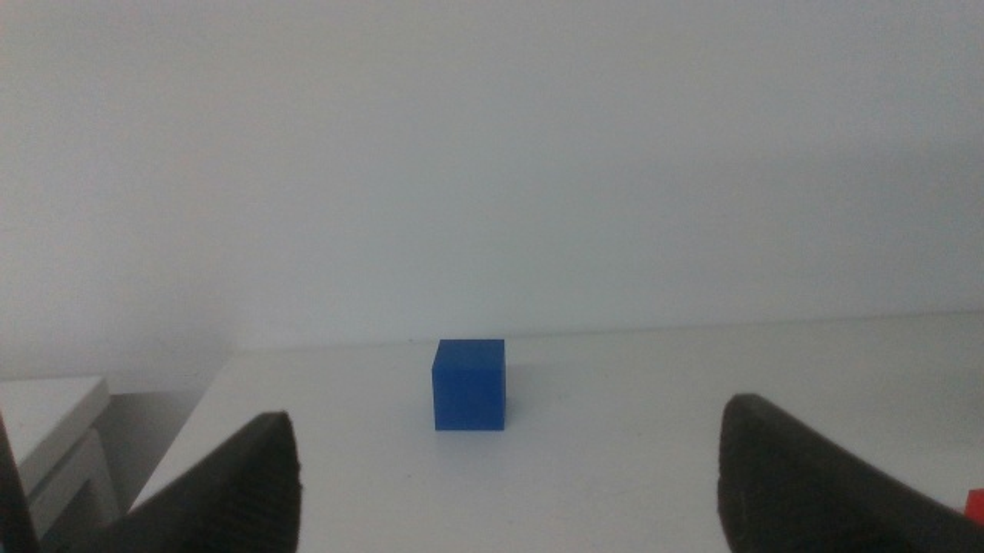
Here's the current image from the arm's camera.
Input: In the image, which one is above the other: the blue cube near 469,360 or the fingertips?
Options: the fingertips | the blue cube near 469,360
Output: the blue cube near 469,360
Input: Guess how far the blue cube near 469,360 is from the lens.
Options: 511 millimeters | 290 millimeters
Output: 511 millimeters
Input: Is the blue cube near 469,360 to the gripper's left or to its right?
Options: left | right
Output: left
